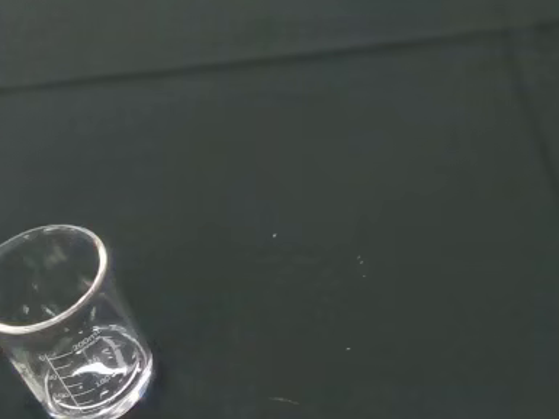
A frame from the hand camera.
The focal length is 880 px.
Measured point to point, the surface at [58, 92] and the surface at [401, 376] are 378 mm apart.
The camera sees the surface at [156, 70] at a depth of 717 mm.
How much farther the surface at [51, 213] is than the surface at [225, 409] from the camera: 128 mm.
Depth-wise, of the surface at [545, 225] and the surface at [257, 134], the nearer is the surface at [545, 225].
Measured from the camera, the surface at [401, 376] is 489 mm away.
